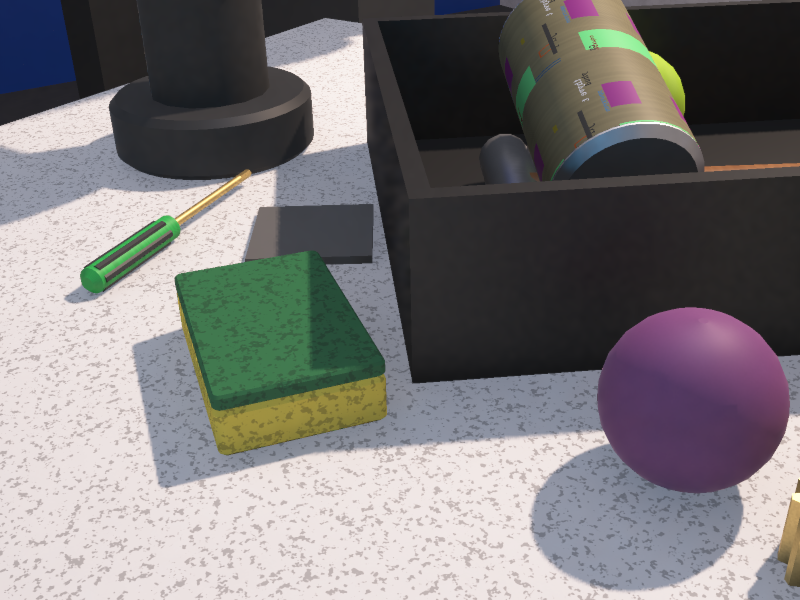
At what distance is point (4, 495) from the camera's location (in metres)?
0.300

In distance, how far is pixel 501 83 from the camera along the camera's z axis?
55.5 cm

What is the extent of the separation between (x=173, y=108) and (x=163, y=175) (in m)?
0.039

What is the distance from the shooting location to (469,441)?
12.56 inches

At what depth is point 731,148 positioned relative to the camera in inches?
21.39

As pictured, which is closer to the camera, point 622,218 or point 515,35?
point 622,218

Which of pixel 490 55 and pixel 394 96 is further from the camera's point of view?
pixel 490 55

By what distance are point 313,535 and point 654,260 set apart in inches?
6.04

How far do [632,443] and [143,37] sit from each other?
0.380 meters

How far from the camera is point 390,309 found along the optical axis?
398 mm

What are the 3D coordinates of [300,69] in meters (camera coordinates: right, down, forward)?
(-0.076, -0.177, 0.717)

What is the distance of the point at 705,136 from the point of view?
562 millimetres

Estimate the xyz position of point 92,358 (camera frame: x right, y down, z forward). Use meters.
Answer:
(-0.122, 0.023, 0.370)

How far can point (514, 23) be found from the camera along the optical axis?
0.448 metres

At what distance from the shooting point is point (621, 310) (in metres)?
0.342

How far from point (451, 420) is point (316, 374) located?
5.3 centimetres

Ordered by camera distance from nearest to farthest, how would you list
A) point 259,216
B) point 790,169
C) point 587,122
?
point 790,169 → point 587,122 → point 259,216
